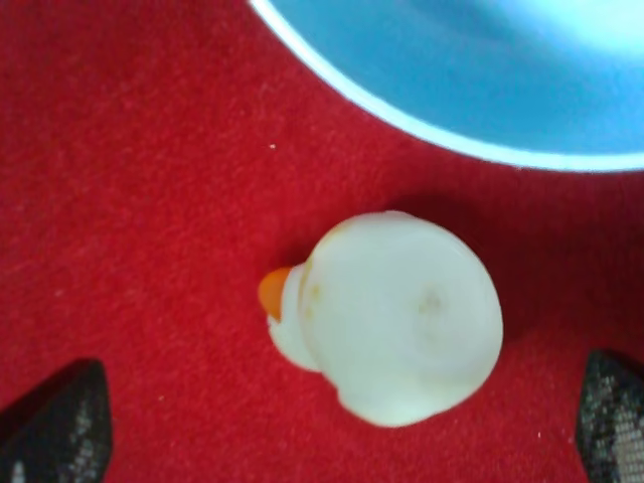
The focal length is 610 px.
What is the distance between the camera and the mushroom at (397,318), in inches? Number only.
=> 4.7
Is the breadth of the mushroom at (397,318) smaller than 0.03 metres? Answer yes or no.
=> no
